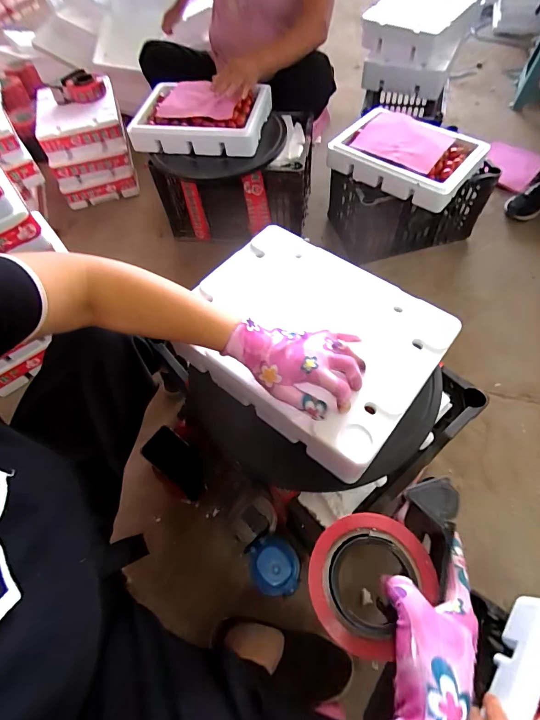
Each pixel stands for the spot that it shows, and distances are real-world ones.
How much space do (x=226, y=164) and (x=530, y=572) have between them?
1.174m

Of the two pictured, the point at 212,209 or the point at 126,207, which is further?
the point at 126,207

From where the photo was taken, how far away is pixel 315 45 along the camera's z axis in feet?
3.499

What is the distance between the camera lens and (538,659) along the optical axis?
0.408 meters

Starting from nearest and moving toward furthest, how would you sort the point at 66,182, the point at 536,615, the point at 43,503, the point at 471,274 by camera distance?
the point at 43,503
the point at 536,615
the point at 471,274
the point at 66,182

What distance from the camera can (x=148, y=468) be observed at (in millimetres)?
789

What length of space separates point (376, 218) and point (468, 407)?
84.0cm

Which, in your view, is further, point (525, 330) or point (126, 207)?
point (126, 207)

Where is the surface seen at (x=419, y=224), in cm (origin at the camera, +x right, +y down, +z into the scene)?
(43.9, -39.6, 106.4)

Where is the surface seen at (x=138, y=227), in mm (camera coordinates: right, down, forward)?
(-536, -541, 1480)

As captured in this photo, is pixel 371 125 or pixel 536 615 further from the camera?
pixel 371 125

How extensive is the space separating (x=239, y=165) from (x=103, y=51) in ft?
4.013

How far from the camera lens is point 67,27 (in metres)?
1.688

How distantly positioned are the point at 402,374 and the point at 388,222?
88.1 cm

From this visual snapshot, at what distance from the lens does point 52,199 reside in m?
1.385

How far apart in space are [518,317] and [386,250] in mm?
468

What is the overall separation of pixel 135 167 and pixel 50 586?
58.23 inches

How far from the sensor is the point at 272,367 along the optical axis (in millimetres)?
409

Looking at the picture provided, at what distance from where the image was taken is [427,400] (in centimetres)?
53.3

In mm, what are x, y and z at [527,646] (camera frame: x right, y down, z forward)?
(298, 332, 421)

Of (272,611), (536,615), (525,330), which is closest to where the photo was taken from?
(536,615)

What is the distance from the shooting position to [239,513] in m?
0.619

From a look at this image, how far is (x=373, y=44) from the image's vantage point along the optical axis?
1210 mm
